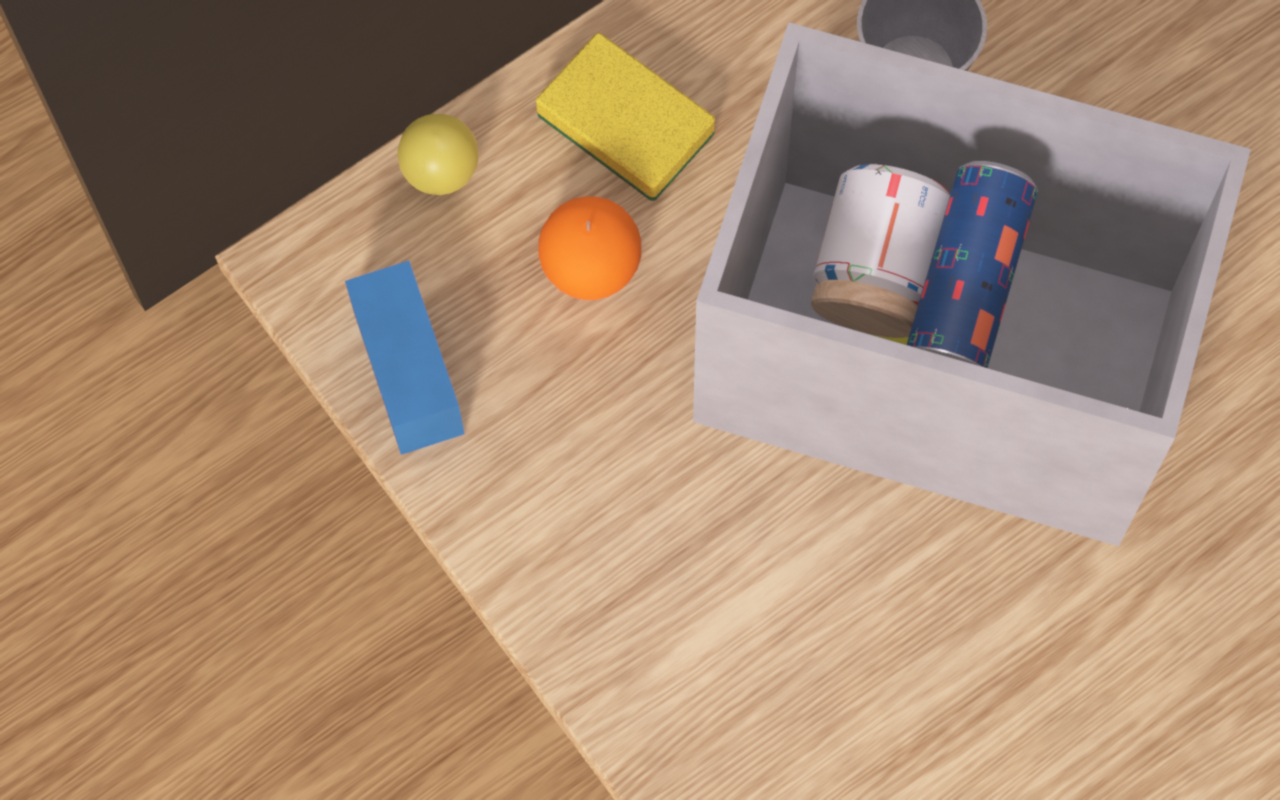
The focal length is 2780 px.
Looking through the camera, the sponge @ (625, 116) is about 6 ft away.
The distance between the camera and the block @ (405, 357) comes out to 6 ft.
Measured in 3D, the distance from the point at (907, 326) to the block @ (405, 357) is 1 ft.
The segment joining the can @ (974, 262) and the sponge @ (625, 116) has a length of 1 ft.
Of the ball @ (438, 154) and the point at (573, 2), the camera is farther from the point at (573, 2).
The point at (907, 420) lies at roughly 6 ft from the camera.
